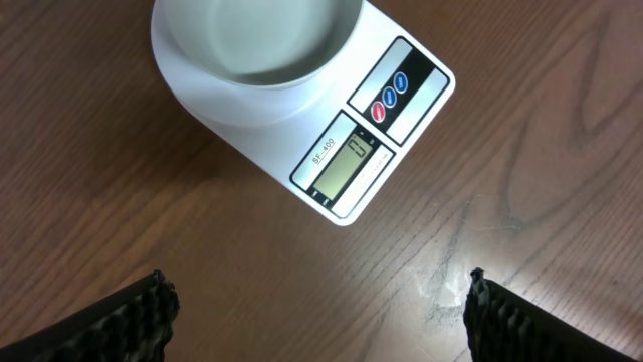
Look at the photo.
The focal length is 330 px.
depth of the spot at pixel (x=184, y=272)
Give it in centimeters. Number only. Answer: 26.7
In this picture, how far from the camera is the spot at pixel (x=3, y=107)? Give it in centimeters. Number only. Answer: 27.0
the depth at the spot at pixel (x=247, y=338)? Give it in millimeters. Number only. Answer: 267
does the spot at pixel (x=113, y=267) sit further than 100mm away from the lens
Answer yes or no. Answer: yes
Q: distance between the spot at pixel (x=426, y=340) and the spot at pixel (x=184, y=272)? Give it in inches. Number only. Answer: 8.2
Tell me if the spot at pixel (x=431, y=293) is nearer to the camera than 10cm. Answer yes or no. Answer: no
